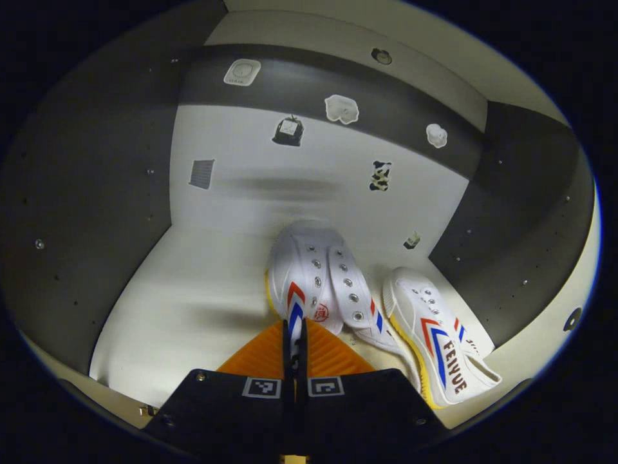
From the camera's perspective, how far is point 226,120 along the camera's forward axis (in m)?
0.169

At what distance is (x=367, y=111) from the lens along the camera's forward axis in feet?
0.606

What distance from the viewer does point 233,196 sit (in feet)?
0.726

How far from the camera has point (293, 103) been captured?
170mm

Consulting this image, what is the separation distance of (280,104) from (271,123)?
0.98 inches

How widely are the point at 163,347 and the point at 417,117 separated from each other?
0.362m

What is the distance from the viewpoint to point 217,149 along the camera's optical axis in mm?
186

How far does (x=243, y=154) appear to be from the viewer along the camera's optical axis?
0.195 metres

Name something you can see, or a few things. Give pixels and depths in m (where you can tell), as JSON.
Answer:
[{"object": "back wall", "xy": [282, 187], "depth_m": 0.226}, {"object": "pale cabinet shelf", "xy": [185, 303]}, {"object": "white canvas shoe", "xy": [312, 274]}]

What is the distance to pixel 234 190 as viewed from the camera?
21.7 centimetres

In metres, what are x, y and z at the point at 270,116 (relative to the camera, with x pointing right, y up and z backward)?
(-0.037, 0.132, -0.176)

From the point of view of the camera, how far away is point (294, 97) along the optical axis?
0.167 metres

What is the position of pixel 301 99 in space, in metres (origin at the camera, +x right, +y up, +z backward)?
(-0.005, 0.153, -0.169)

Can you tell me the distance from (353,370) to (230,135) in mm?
239

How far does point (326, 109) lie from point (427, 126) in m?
0.137
